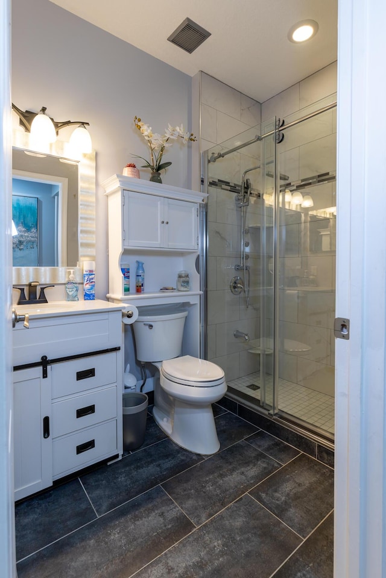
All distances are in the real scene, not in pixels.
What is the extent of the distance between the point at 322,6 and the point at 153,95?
4.00 ft

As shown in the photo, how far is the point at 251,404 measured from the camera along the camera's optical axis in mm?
2178

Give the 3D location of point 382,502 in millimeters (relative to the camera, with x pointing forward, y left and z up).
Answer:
(699, -445, -502)

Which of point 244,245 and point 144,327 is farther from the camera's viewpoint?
point 244,245

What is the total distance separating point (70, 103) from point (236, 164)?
50.1 inches

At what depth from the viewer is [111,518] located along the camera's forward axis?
1.31m

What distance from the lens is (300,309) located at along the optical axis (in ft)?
7.91

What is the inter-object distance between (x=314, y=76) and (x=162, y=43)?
1.27 meters

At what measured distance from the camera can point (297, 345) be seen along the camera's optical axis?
240 cm

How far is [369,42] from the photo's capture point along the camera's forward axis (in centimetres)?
69

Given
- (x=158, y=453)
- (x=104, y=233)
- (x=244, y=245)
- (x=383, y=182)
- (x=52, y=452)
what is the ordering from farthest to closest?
(x=244, y=245) > (x=104, y=233) > (x=158, y=453) > (x=52, y=452) > (x=383, y=182)

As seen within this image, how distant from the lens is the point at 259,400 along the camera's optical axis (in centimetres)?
216

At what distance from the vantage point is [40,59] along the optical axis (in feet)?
5.87

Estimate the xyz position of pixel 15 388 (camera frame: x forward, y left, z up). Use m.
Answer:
(1.33, 0.79, -0.44)

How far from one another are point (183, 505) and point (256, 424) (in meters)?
0.85

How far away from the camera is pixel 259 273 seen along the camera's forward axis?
233 cm

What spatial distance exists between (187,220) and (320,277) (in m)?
1.13

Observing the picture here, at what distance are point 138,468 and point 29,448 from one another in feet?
1.90

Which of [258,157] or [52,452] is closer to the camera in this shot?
[52,452]

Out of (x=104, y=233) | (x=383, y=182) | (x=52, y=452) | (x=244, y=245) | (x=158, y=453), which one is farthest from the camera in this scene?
(x=244, y=245)

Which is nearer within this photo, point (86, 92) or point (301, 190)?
point (86, 92)

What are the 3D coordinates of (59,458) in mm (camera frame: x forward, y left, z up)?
(1465, 657, -835)

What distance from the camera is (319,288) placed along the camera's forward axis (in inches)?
92.4
